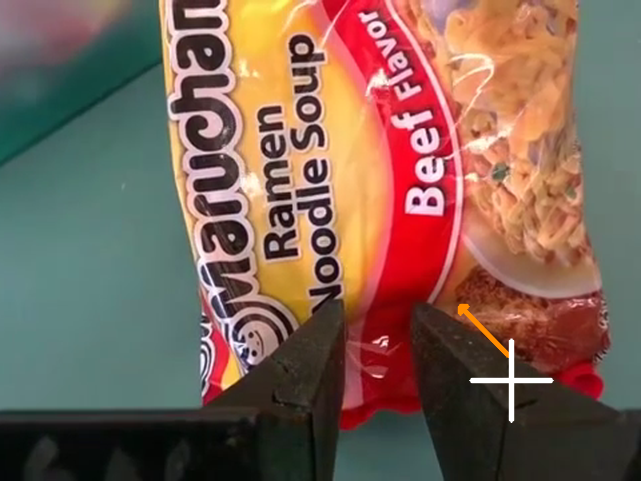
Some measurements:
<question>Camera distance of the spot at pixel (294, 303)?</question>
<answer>approximately 9 cm</answer>
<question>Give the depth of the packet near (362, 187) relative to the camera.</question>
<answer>approximately 9 cm</answer>
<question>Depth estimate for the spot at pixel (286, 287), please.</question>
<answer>approximately 9 cm</answer>
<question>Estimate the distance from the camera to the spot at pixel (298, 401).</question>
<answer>approximately 6 cm</answer>
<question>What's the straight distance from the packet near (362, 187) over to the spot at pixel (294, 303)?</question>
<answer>approximately 3 cm</answer>
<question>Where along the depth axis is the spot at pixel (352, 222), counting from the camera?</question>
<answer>approximately 9 cm</answer>
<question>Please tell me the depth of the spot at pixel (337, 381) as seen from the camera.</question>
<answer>approximately 8 cm</answer>
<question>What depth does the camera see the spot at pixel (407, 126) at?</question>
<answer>approximately 9 cm</answer>
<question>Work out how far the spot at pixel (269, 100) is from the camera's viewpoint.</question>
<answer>approximately 9 cm</answer>
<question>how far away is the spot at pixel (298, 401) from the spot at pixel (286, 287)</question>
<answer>approximately 3 cm</answer>
